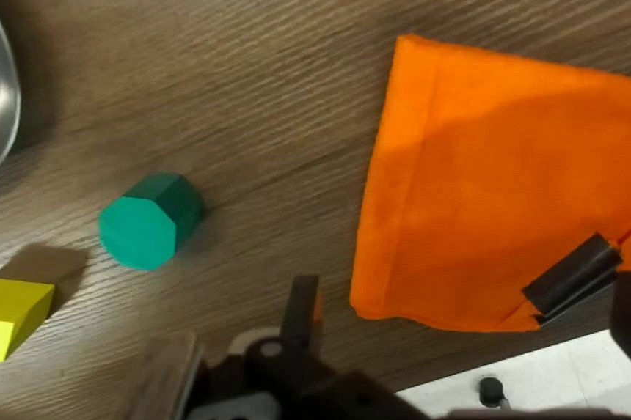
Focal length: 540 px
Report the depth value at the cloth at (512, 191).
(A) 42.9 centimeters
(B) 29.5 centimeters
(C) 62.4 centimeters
(B) 29.5 centimeters
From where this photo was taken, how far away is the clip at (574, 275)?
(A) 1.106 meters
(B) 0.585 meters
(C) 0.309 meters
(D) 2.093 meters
(C) 0.309 meters
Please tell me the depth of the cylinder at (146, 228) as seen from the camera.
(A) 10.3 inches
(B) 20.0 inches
(A) 10.3 inches
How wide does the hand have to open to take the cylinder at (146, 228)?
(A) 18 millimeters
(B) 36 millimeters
(B) 36 millimeters
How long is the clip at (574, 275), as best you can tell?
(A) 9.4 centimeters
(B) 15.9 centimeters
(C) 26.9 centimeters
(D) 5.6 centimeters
(D) 5.6 centimeters
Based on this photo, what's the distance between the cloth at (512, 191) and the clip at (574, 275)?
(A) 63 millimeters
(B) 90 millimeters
(A) 63 millimeters
